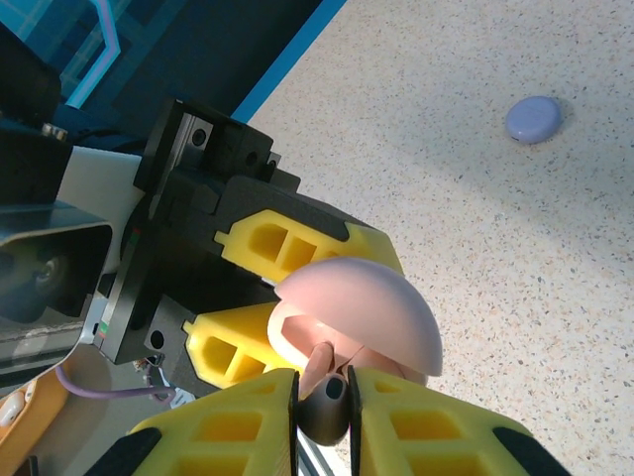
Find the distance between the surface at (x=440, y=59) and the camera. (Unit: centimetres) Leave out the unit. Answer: 49.5
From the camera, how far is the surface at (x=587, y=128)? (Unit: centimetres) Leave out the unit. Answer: 36.5
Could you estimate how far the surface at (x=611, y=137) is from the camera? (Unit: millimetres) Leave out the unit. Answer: 351
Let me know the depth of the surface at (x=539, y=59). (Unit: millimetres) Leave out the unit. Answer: 418
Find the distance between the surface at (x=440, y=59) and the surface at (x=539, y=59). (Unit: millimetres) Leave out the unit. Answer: 120
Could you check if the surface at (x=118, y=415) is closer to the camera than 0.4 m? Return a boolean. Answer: false
